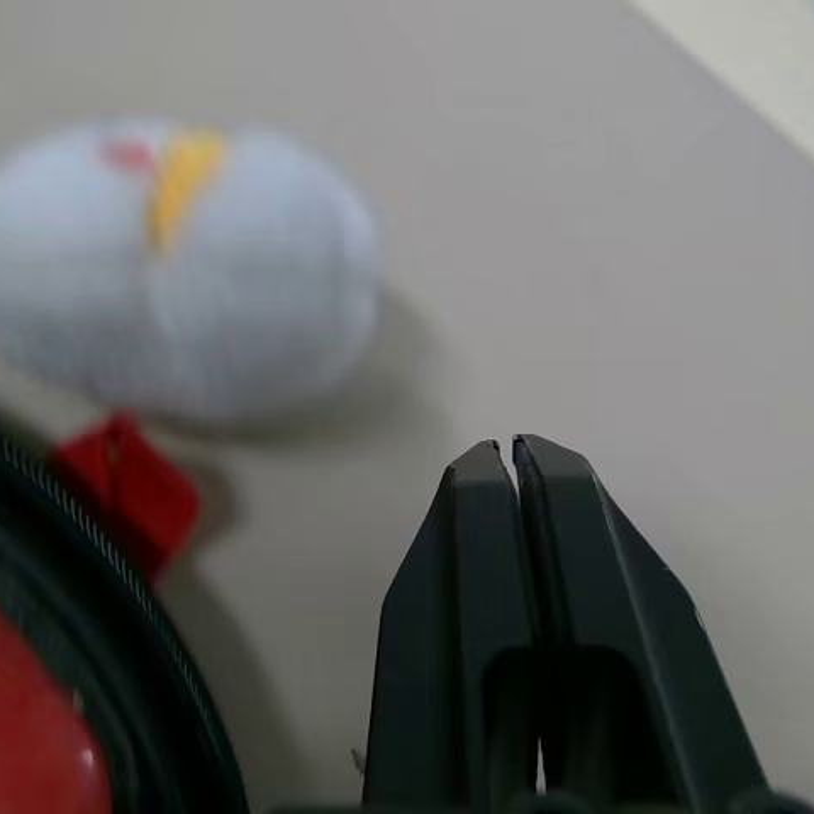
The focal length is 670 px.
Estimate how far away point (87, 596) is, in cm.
11.1
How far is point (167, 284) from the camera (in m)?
0.11
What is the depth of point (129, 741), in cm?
10.7
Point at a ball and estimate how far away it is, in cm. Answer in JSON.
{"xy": [167, 262], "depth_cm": 11.2}
